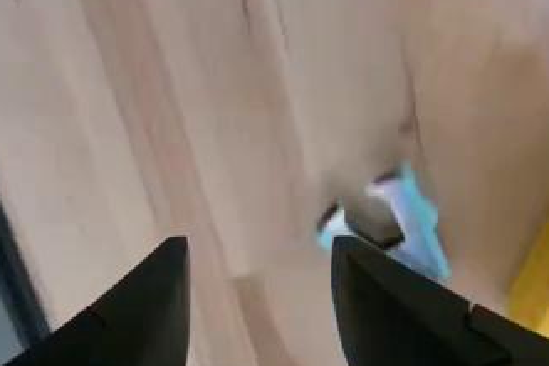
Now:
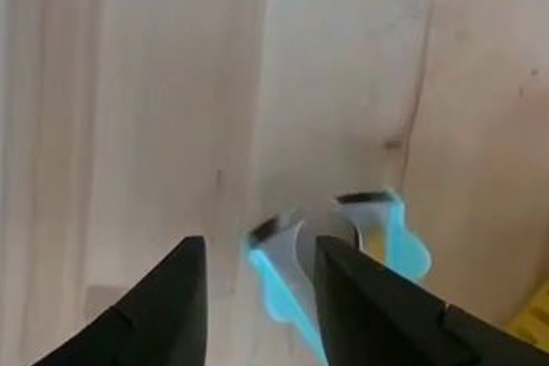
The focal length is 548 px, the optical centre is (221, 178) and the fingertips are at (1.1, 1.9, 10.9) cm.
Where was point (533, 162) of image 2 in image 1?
[521, 105]
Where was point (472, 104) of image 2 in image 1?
[457, 80]
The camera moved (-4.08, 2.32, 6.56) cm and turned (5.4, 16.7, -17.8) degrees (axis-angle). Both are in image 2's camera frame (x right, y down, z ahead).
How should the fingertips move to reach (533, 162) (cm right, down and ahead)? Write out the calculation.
Match in image 1: (521, 105)
Lens distortion: small
Corrected for the turn = (521, 105) rotated by (-5.4, -16.7, 17.8) degrees = (339, 223)
Parallax in x = 339 - 533 = -194 px
Pixels from centre = 339 - 221 = 118 px
Depth = (focal length * move right - pixels from centre * move ahead) / parallax = (548 * (-4.08) - 118 * 6.56) / (-194) = (-2235.84 - 774.08) / (-194) = -3009.92 / (-194) = 15.5 cm
Right of the camera = (x - centre x) * depth / focal length = (533 - 221) * 15.5 / 548 = 8.8 cm
Down from the camera = (y - centre y) * depth / focal length = (162 - 178) * 15.5 / 548 = -0.5 cm
From the fingertips = (right, down, depth) - fingertips = (8.8, -0.5, 15.5) - (1.1, 1.9, 10.9) = (7.7, -2.4, 4.6) cm
Would the fingertips close on that exact spot? no
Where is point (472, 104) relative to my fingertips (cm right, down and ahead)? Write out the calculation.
Match in image 1: (457, 80)
Lens distortion: small
Corrected for the turn = (457, 80) rotated by (-5.4, -16.7, 17.8) degrees = (295, 184)
Parallax in x = 295 - 472 = -177 px
Pixels from centre = 295 - 221 = 74 px
Depth = (focal length * move right - pixels from centre * move ahead) / parallax = (548 * (-4.08) - 74 * 6.56) / (-177) = (-2235.84 - 485.44) / (-177) = -2721.28 / (-177) = 15.4 cm
Right of the camera = (x - centre x) * depth / focal length = (472 - 221) * 15.4 / 548 = 7.1 cm
Down from the camera = (y - centre y) * depth / focal length = (104 - 178) * 15.4 / 548 = -2.1 cm
From the fingertips = (right, down, depth) - fingertips = (7.1, -2.1, 15.4) - (1.1, 1.9, 10.9) = (6.0, -4.0, 4.5) cm
Would the fingertips close on that exact spot? no
